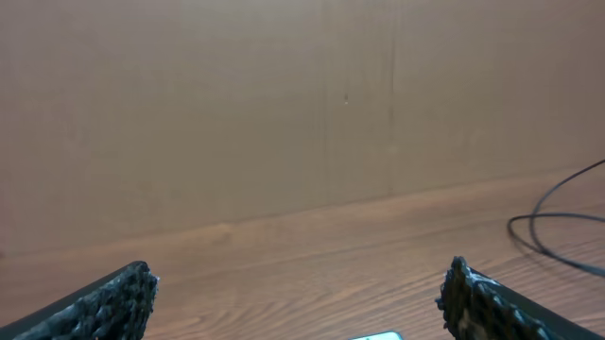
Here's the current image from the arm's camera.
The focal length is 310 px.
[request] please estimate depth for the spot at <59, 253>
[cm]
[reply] about 59.4 cm
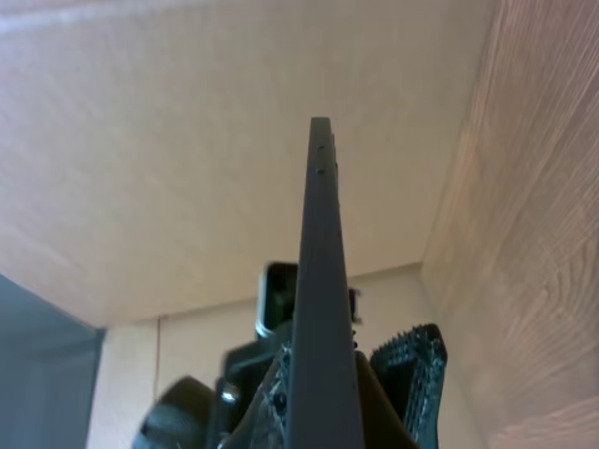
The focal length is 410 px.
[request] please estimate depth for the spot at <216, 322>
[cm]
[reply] about 94.8 cm
